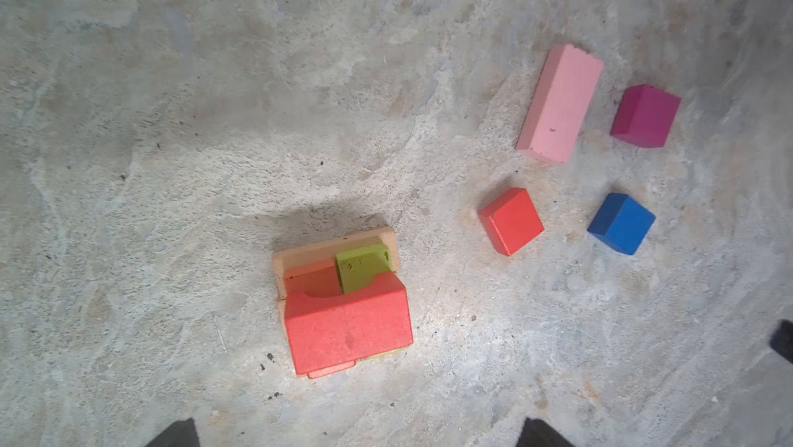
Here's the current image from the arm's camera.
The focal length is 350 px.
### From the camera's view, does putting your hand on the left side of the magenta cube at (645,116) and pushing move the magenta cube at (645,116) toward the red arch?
No

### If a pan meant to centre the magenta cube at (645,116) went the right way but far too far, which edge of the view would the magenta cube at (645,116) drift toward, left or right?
Left

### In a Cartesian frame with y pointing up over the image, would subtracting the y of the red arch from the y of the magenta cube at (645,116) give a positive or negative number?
Positive

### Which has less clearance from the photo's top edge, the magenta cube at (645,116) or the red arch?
The magenta cube

